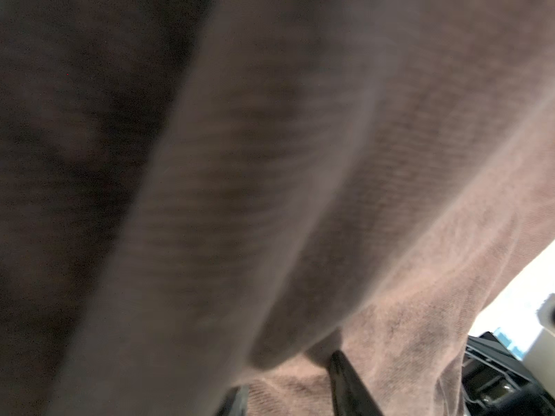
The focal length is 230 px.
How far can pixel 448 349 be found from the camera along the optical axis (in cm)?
12.1

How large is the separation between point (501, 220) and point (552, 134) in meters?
0.035

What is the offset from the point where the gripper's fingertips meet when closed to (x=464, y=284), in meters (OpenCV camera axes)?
(0.094, -0.020, 0.025)

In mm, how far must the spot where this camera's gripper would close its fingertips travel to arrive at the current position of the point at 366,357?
40

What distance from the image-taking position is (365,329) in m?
0.098

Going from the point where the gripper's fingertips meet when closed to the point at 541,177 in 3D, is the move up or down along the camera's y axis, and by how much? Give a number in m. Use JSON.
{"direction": "up", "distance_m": 0.070}

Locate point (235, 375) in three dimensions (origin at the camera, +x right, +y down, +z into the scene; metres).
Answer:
(-0.013, 0.050, 0.072)

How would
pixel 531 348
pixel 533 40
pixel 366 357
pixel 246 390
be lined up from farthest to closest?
pixel 531 348 → pixel 366 357 → pixel 246 390 → pixel 533 40

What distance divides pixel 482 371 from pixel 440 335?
0.459 feet

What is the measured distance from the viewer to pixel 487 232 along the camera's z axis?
0.098 metres

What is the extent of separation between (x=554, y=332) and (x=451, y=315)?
142 millimetres

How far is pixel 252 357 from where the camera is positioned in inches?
2.97

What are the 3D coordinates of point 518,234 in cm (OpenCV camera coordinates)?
(12.7, 1.3, 11.5)

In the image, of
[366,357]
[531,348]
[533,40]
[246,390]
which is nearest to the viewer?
[533,40]

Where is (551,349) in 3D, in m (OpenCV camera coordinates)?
(0.221, 0.106, 0.168)

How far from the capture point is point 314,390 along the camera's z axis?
0.095 metres

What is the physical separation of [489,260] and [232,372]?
131 mm

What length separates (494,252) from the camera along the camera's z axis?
0.110 meters

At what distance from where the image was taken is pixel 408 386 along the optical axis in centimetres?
11.7

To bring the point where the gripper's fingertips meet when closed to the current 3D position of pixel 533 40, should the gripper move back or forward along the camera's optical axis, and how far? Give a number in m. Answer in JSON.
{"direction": "back", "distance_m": 0.042}

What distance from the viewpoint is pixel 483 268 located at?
0.368 ft

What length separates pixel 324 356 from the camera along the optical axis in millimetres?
92

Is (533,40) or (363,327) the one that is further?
(363,327)

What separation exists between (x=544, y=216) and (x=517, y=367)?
0.166m

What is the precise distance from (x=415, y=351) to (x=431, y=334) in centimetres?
1.2

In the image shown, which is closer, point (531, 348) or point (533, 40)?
point (533, 40)
